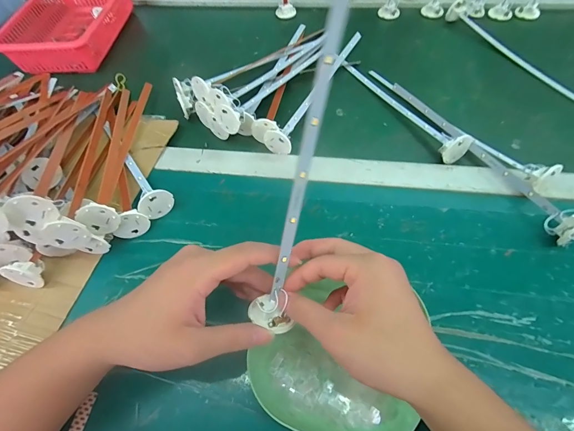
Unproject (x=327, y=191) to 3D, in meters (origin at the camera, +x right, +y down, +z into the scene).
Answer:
(0.048, -0.029, 0.368)

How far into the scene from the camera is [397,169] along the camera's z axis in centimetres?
38.1

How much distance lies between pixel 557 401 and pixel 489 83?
41.6 centimetres

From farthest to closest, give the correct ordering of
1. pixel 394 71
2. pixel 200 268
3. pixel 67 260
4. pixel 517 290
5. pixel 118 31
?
pixel 118 31
pixel 394 71
pixel 67 260
pixel 517 290
pixel 200 268

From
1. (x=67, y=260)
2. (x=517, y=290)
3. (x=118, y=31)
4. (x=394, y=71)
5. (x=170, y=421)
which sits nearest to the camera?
(x=170, y=421)

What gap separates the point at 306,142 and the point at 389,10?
546mm

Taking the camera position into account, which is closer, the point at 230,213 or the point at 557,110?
the point at 230,213

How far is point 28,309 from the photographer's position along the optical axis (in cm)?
32.2

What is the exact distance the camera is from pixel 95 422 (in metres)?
0.267

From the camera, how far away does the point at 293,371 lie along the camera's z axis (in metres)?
0.269

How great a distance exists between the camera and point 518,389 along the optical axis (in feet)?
0.838

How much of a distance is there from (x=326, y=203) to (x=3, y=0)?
0.812 metres

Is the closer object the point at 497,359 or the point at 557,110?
the point at 497,359

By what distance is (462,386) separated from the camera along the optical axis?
183mm

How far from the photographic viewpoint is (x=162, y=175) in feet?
1.308

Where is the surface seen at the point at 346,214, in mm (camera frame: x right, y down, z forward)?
(68, -1, 354)

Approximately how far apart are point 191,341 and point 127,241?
19.4 cm

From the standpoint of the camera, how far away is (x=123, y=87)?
1.660 ft

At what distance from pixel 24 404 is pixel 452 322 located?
339 millimetres

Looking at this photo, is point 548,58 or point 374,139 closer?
point 374,139

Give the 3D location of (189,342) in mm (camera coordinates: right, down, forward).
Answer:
(-65, 84, 207)

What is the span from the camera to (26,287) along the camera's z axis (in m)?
0.331

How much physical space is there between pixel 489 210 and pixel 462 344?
0.509 feet
